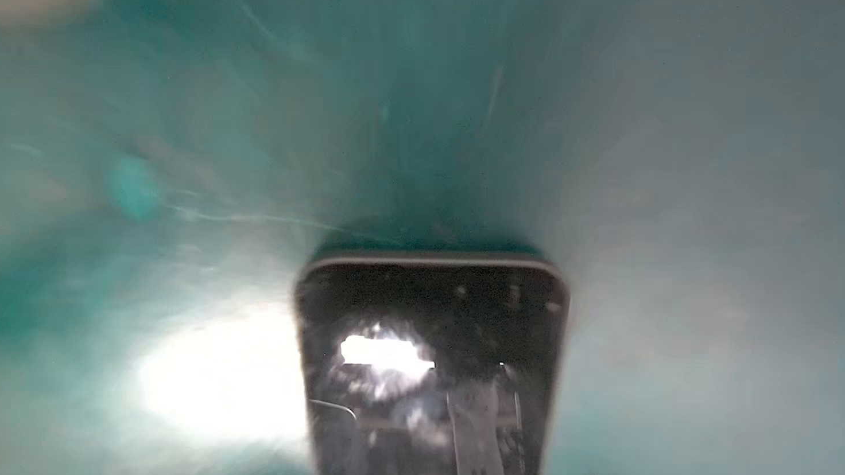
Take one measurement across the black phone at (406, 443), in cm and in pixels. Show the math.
True size ~ 7.5 cm
Endpoints: (311, 442), (543, 445)
Apparent size = sqrt((543 - 311)**2 + (445 - 442)**2) = 232 px
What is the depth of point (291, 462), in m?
0.137
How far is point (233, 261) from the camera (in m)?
0.113
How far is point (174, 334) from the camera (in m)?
0.120
